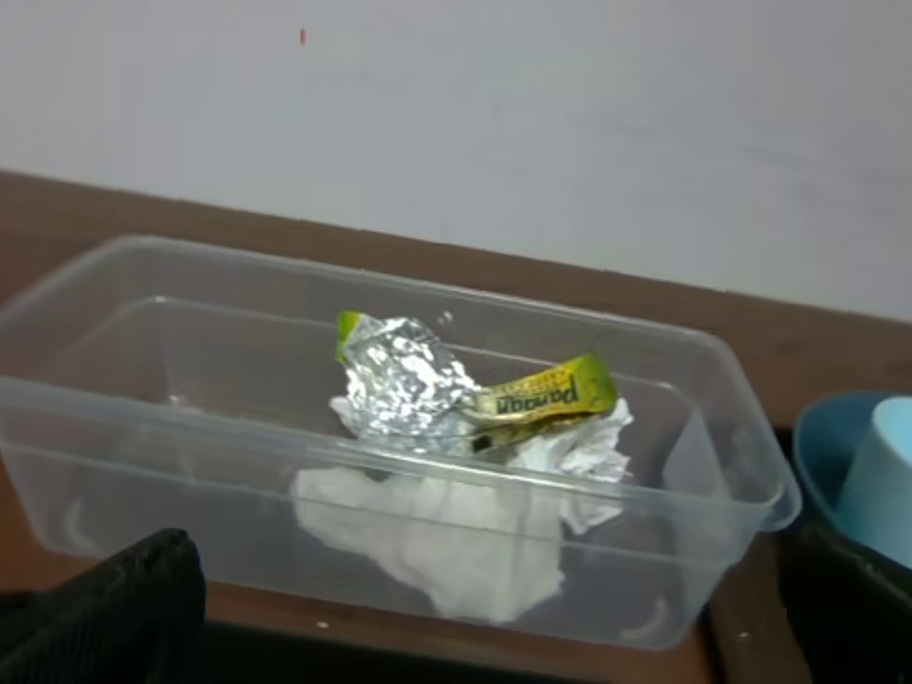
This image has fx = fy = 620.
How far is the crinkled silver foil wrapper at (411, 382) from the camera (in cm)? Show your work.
Physical size ≈ 6.8 cm
Opposite edges: (347, 378), (478, 388)
Apparent size = √((478 − 347)² + (388 − 378)²) = 131 px
Distance from the camera = focal length × physical size / apparent size = 620 × 6.8 / 131 = 32.2 cm
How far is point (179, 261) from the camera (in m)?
0.313
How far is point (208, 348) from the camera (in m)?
0.335
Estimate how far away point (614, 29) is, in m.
0.500
